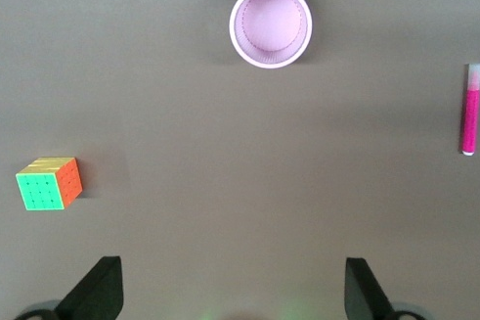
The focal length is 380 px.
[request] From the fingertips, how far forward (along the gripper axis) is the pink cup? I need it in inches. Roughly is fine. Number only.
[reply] 14
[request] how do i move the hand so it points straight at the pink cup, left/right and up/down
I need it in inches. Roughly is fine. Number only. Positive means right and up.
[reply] [1, 7]
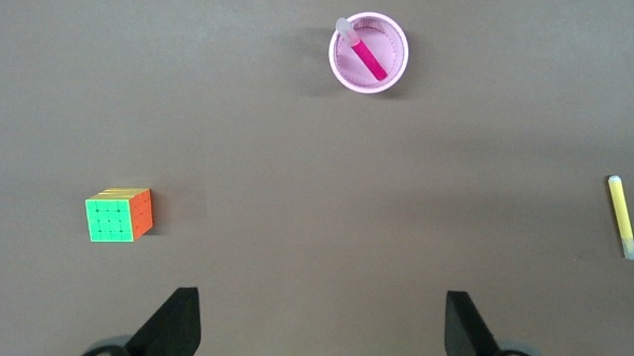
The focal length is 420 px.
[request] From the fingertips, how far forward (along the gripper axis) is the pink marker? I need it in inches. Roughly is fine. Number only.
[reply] 12
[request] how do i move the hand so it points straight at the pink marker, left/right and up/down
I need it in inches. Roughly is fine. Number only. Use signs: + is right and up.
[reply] [0, 7]
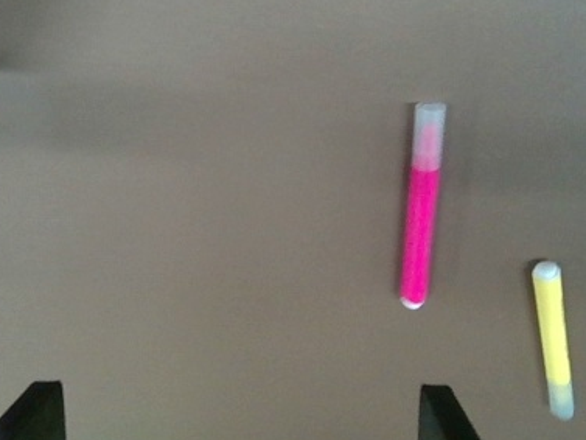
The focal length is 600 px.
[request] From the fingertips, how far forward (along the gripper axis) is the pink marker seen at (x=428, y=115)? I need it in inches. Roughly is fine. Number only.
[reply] 6
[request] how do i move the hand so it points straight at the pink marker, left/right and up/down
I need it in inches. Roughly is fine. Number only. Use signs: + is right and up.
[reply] [3, 4]
